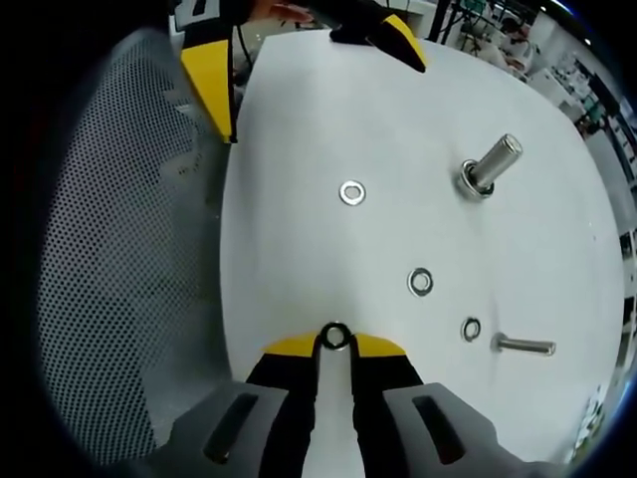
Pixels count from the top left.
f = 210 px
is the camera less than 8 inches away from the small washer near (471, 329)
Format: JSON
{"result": true}
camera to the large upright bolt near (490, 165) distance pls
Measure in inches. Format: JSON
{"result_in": 4.4}
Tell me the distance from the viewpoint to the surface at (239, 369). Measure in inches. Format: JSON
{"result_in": 4.6}
